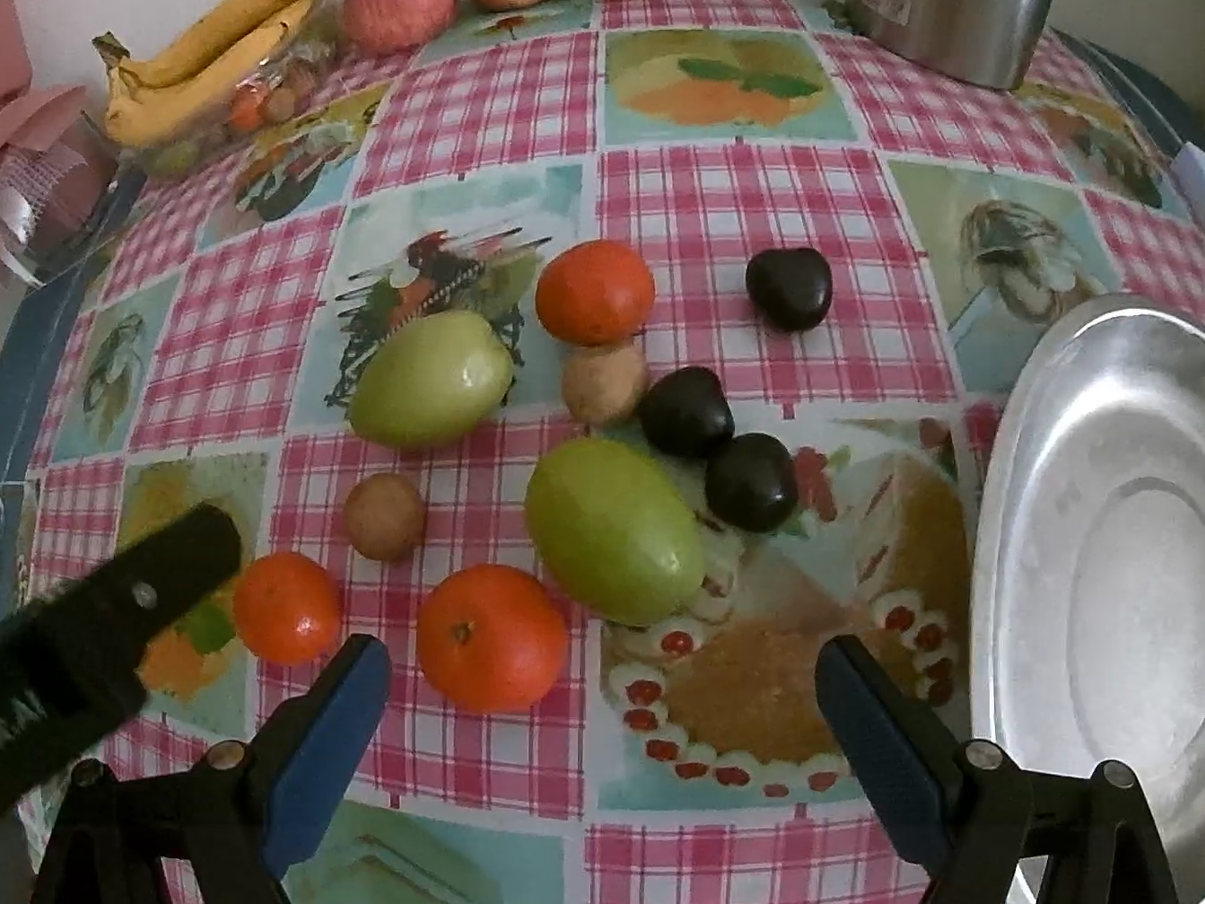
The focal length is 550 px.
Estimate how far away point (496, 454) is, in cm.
17.3
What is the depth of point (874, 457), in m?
0.153
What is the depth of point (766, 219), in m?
0.182
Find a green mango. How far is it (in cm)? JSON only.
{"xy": [609, 524], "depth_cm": 12.6}
